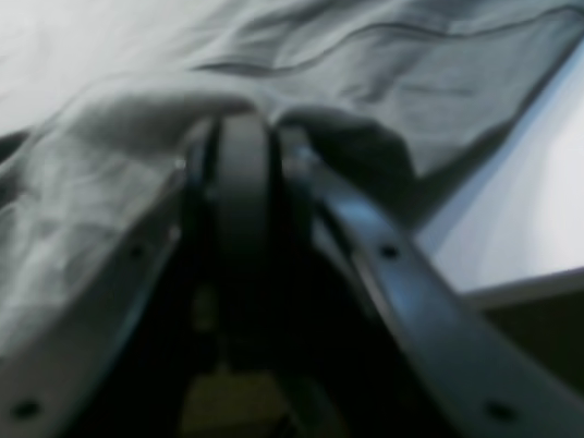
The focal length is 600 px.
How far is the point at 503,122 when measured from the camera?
17.5cm

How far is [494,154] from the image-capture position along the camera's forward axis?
17.3 centimetres

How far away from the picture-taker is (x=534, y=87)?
183 millimetres

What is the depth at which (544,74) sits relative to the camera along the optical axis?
186 mm
